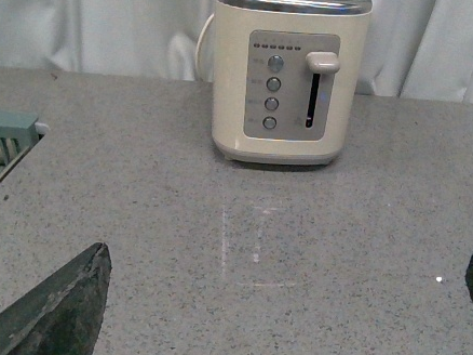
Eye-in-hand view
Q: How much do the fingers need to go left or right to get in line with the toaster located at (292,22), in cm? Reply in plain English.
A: The side-to-side move that centers the gripper on the toaster located at (292,22) is 3.4 cm to the right.
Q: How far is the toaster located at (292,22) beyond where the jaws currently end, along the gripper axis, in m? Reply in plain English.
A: Measured along the approach axis, the fingertips are short of the toaster located at (292,22) by 0.333 m.
